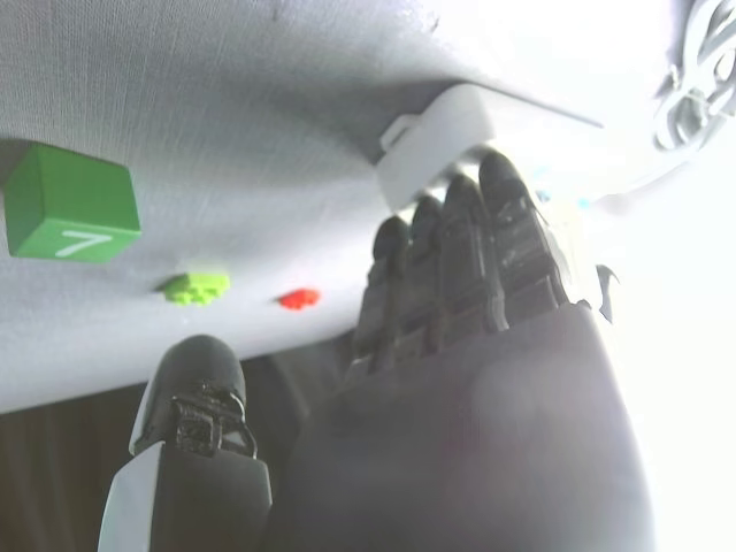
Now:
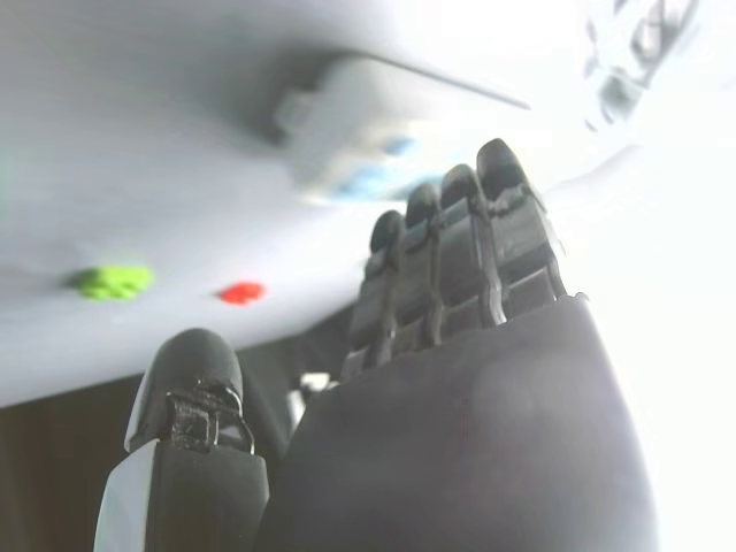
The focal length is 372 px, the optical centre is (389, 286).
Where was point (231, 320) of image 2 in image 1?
[283, 323]
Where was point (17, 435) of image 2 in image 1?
[75, 428]
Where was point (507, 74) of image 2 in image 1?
[589, 96]
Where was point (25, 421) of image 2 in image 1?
[83, 415]
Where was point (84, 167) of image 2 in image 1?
[205, 184]
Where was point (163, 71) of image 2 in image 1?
[297, 101]
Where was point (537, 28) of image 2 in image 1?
[626, 54]
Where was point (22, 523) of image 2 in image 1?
[76, 513]
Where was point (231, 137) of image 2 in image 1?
[334, 157]
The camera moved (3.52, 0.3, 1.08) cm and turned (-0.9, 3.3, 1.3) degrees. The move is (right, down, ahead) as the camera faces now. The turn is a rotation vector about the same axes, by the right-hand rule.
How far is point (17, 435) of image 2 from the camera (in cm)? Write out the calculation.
Match in image 1: (75, 428)
Lens distortion: too large to triangulate
Depth by eye ≈ 55.5 cm
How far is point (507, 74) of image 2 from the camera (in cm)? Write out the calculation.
Match in image 1: (589, 96)
Lens distortion: small
With the camera's turn undone = (589, 96) rotated by (0.9, -3.3, -1.3) degrees = (559, 90)
Disparity in x = 559 - 507 = 52 px
Pixels from centre = 559 - 389 = 170 px
Depth = (focal length * move right - pixels from centre * move ahead) / disparity = (372 * 3.52 - 170 * 1.08) / 52 = (1309.44 - 183.6) / 52 = 1125.84 / 52 = 21.7 cm
